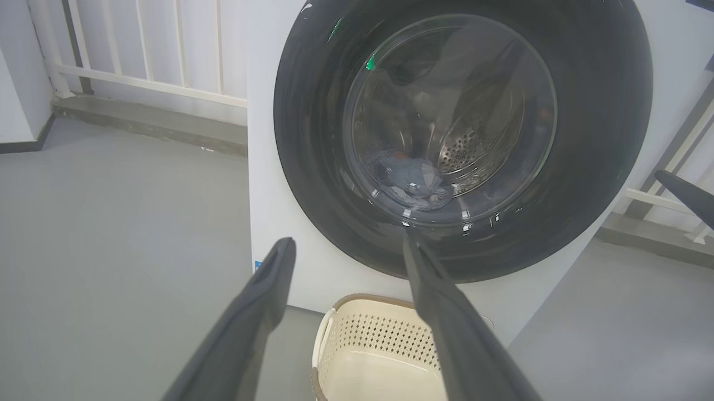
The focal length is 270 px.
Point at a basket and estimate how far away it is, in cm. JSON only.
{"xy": [375, 360], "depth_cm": 59.7}
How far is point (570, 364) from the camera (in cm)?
67.1
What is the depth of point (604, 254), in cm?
121.1
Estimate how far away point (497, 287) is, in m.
0.531
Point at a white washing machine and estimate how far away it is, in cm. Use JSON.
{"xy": [449, 116], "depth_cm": 39.5}
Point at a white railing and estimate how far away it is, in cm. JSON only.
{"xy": [152, 84], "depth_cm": 129.5}
